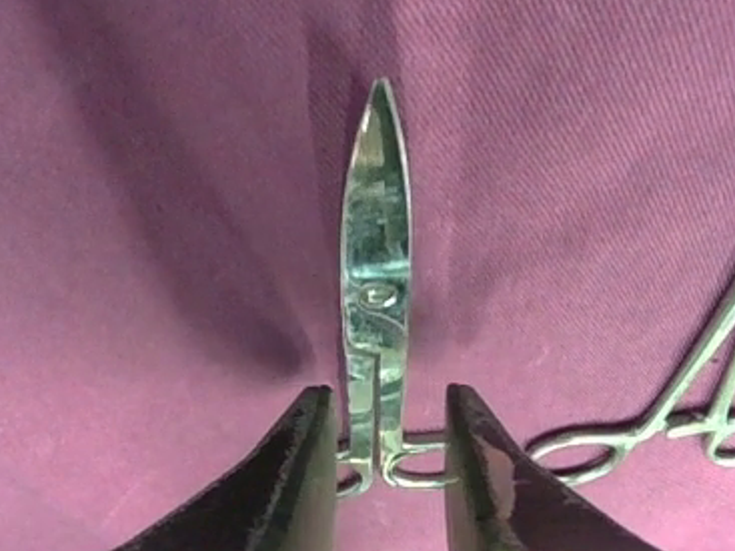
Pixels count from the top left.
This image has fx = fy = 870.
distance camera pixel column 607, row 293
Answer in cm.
14.0 cm
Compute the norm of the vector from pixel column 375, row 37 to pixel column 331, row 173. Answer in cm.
2.2 cm
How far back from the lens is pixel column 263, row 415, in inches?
6.5 in
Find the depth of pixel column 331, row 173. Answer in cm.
10.8 cm
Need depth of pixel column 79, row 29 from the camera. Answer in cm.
8.6 cm
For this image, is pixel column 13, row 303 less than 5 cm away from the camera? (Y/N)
N
